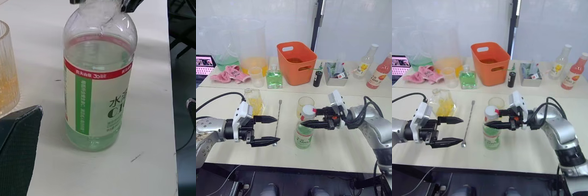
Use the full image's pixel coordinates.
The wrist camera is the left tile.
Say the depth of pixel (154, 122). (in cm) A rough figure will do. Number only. 27
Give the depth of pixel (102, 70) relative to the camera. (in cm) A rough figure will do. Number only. 16
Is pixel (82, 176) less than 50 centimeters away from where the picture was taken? Yes.
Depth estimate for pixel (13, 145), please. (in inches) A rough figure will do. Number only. 3
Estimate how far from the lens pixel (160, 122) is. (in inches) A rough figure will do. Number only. 10
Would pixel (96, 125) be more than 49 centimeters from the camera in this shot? No.
